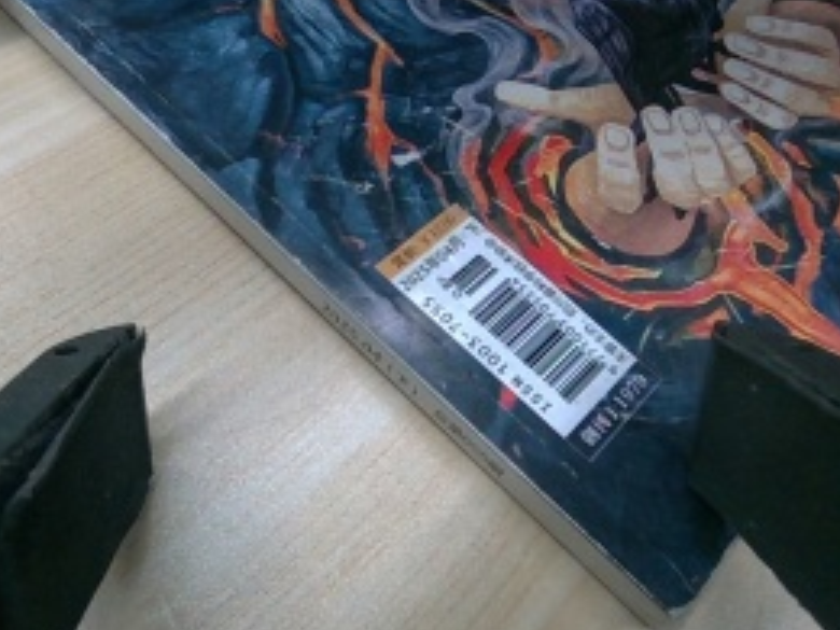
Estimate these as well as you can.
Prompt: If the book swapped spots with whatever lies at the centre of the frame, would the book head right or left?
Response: left

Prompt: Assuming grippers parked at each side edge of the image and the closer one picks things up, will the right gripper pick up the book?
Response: yes

